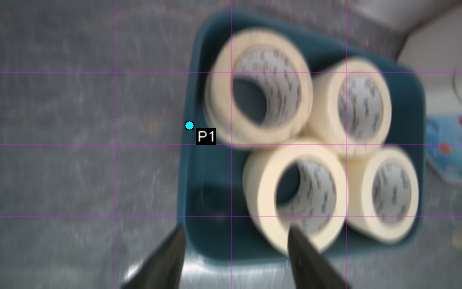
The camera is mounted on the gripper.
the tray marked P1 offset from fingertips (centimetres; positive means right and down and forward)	(-4.2, -3.4, 7.8)
